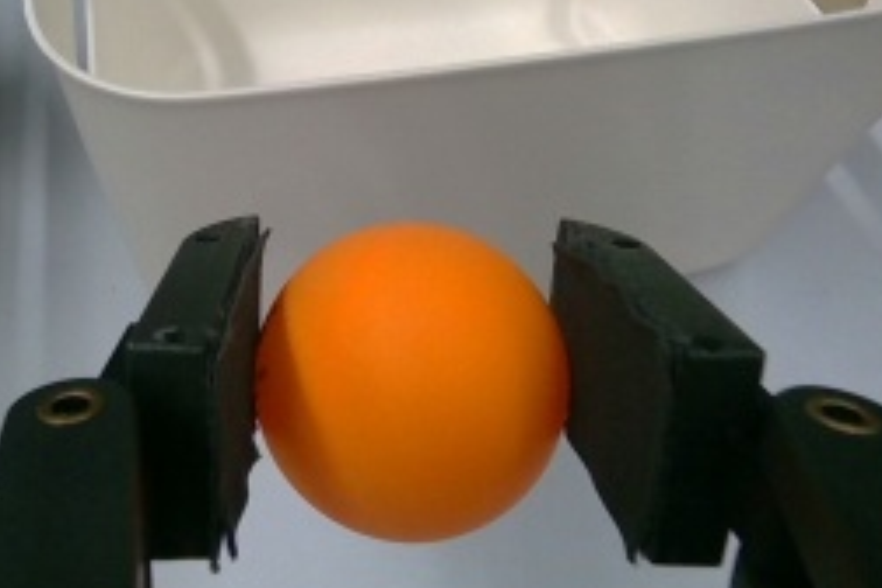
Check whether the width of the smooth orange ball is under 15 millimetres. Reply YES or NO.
NO
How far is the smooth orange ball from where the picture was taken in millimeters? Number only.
82
